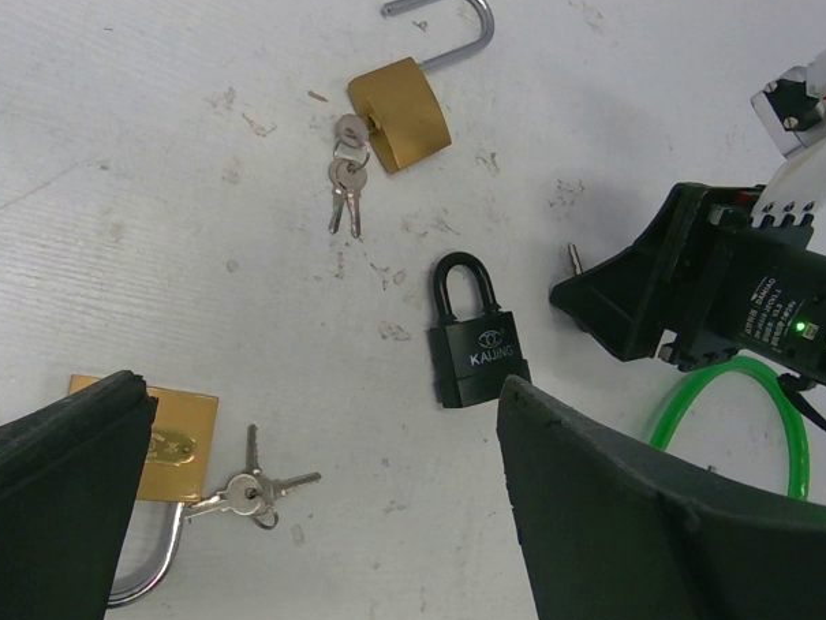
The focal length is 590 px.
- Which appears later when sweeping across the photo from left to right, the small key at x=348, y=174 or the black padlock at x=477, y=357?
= the black padlock
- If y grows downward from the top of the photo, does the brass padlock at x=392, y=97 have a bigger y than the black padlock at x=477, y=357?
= no
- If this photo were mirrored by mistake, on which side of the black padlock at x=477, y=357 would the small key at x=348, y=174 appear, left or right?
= right
